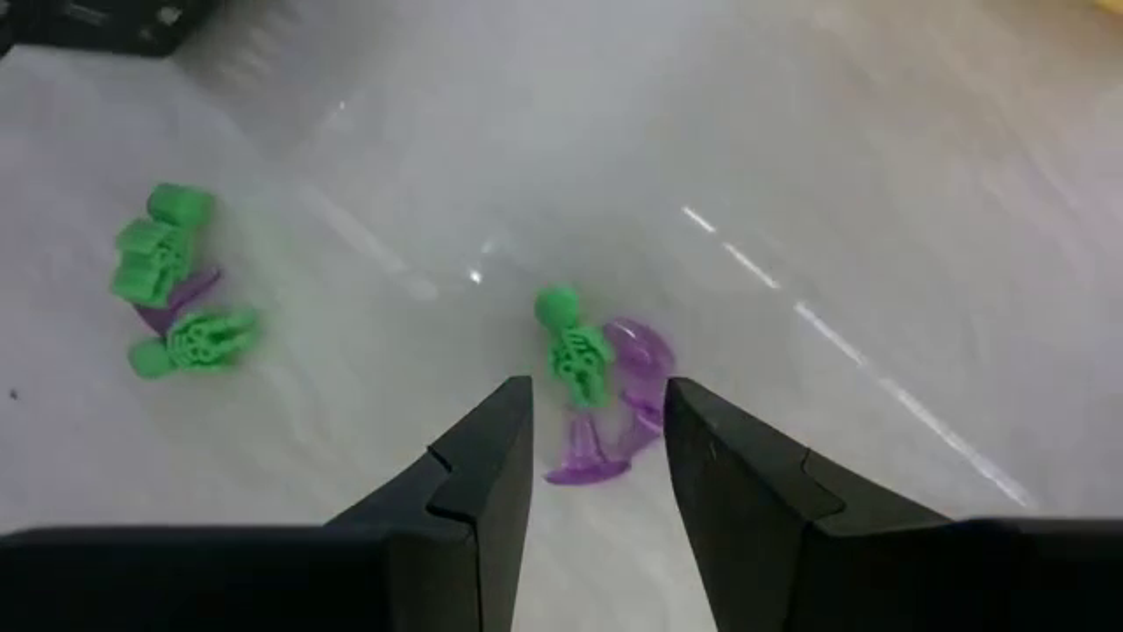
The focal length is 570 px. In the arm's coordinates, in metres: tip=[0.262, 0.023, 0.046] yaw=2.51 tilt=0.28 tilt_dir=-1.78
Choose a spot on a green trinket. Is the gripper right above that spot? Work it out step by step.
Green trinket: at (574, 348)
Where the gripper would land: (617, 358)
Gap right in the picture ≈ -0.011 m
Gap up in the picture ≈ 0.003 m
Picture right, in the arm's axes = (cos(yaw), sin(yaw)) = (cos(2.51), sin(2.51)) = (-0.807, 0.590)
Picture up, in the arm's axes = (-sin(yaw), cos(yaw)) = (-0.590, -0.807)
Move = gap right · picture right + gap up · picture up = -0.011 · (-0.807, 0.590) + 0.003 · (-0.590, -0.807) = (0.007, -0.009) m
Target = tip + move = (0.262, 0.023) + (0.007, -0.009) = (0.269, 0.014) m
Length of the move = √(0.007² + (-0.009)²) = 0.011 m
Lined up (within 0.02 m)? 0.011 < 0.02, so yes
